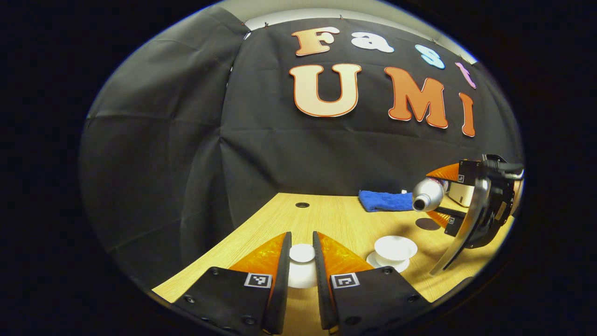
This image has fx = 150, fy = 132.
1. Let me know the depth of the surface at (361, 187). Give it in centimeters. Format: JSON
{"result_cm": 63.8}
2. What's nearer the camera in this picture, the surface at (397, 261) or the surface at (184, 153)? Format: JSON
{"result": "surface at (397, 261)"}
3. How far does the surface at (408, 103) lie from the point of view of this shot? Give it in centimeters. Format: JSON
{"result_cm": 46.7}
